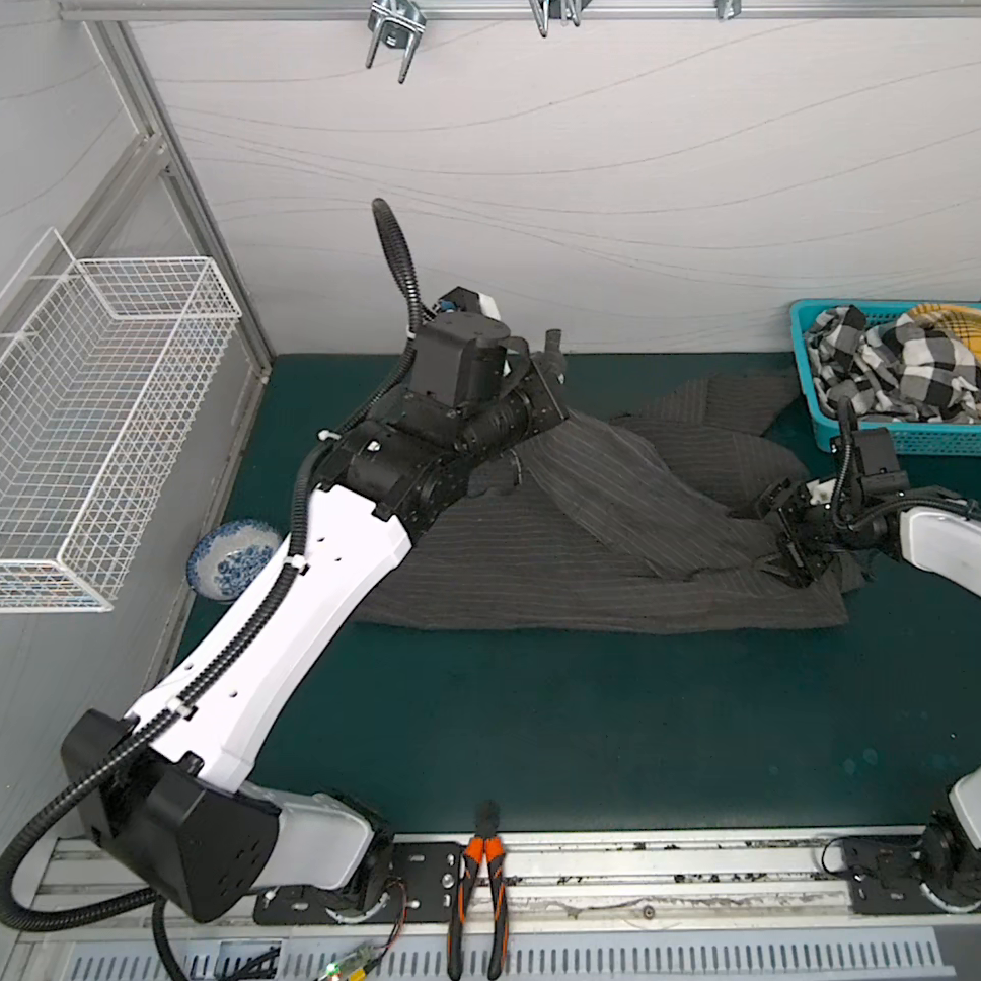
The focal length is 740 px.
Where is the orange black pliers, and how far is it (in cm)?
(486, 848), 76.1 cm
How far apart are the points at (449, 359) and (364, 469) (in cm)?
9.6
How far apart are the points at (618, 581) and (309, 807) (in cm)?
46.6
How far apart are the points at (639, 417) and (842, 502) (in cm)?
39.7
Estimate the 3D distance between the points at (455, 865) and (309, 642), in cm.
44.4
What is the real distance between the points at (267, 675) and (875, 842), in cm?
66.1
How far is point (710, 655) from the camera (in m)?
0.92
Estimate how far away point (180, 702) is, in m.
0.40
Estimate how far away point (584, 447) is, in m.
0.79
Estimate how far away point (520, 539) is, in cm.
101.3
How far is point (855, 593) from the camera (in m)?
0.97
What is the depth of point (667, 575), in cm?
94.8
